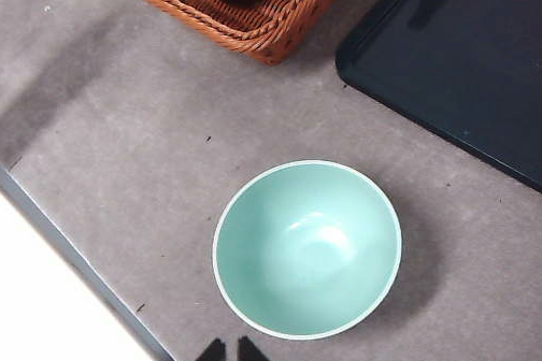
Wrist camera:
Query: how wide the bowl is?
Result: 12.3cm
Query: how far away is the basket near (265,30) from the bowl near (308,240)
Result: 16.2cm
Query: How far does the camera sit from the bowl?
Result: 36.5cm
